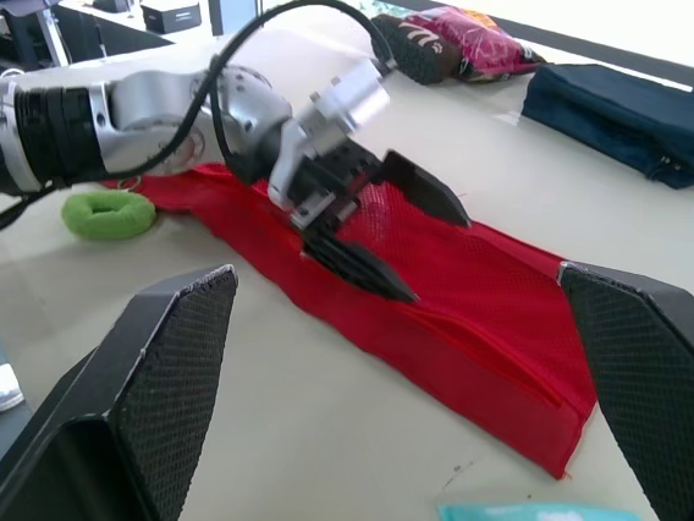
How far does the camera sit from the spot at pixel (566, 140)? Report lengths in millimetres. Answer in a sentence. The spot at pixel (566, 140) is at a depth of 555mm.
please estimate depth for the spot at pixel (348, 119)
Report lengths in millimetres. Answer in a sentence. The camera is separated from the spot at pixel (348, 119) by 282mm.
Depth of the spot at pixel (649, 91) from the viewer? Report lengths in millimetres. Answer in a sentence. The distance between the lens and the spot at pixel (649, 91) is 557mm.
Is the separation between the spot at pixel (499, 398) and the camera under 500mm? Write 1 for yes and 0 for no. 1
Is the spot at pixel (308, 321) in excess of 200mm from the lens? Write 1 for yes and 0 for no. 1
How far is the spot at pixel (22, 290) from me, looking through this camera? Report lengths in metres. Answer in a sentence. In this image, the depth of the spot at pixel (22, 290) is roughly 0.344m.
